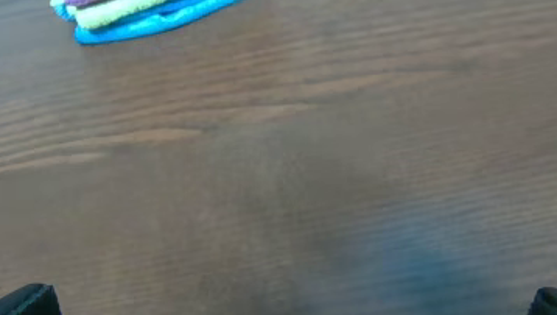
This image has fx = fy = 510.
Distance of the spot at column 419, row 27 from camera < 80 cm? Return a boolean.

true

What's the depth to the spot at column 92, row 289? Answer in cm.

26.1 cm

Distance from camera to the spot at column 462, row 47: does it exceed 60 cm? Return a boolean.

false

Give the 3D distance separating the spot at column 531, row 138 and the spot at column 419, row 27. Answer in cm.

11.6 cm

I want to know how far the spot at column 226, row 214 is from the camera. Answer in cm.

27.5 cm

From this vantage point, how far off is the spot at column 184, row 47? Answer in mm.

380 mm

